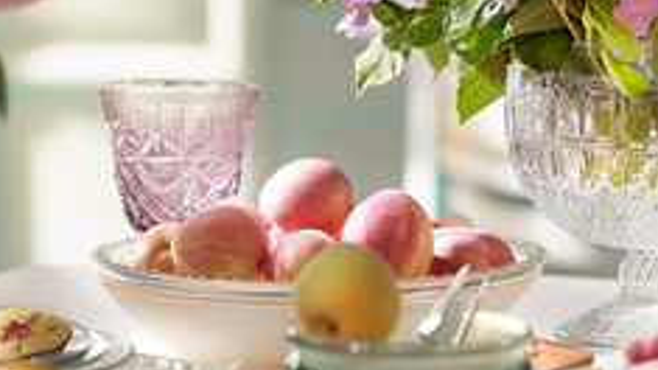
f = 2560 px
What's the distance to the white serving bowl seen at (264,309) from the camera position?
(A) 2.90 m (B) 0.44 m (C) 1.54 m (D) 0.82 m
C
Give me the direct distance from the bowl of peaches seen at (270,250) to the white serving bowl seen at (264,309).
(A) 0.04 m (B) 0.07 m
B
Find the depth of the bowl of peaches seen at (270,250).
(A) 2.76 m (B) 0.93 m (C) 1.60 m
C
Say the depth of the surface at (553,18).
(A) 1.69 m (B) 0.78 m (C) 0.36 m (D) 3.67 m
A
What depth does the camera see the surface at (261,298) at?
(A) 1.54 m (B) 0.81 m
A
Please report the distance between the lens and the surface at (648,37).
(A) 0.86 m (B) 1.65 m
B
